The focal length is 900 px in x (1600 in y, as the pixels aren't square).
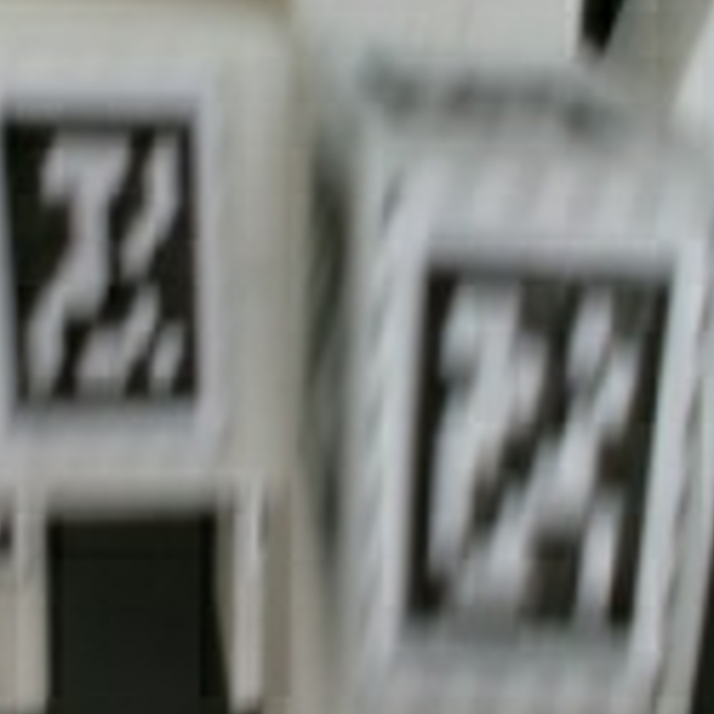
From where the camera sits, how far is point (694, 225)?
0.068m

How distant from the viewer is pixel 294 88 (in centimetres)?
9.1

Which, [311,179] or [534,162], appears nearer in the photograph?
[534,162]

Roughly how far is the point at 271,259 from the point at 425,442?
3.2cm

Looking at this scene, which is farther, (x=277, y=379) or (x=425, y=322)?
(x=277, y=379)

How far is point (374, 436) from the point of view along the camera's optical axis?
6.8 centimetres

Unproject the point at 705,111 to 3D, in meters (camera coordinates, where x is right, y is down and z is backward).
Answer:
(0.067, -0.027, -0.178)

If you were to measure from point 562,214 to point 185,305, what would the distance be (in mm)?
43

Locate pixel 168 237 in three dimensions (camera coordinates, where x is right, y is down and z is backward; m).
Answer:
(-0.020, -0.007, -0.093)

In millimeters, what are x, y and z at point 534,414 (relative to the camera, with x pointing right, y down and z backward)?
(13, 2, -69)

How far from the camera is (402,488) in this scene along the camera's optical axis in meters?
0.069

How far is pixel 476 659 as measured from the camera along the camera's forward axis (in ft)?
0.237

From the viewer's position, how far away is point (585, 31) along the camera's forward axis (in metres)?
0.202

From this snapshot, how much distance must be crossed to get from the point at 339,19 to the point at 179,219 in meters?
0.020

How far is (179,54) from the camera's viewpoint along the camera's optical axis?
0.089m

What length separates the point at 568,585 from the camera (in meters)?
0.073

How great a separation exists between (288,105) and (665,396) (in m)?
0.040

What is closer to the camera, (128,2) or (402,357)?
(402,357)

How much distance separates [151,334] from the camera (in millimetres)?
94
